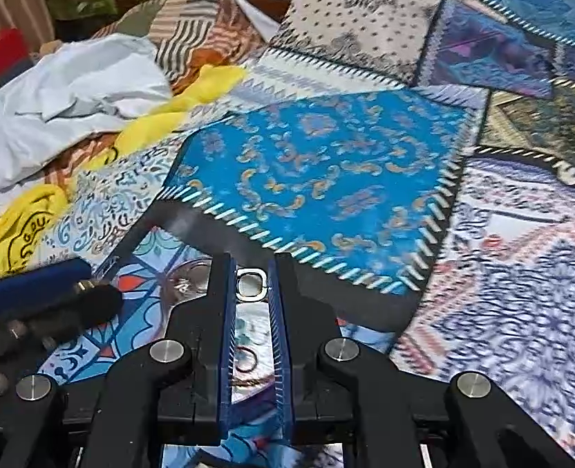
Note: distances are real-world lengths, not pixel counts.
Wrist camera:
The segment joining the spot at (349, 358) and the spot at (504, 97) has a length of 44.2 cm.
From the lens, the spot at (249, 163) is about 34.3 cm away.
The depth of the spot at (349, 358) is 8.1 cm.
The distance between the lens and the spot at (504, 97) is 41.7 cm.
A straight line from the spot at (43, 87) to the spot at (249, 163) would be 62.7 cm long.
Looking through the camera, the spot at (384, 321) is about 26.4 cm away.
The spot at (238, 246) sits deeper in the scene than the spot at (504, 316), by 9.2 cm.
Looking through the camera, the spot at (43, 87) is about 71.5 cm away.
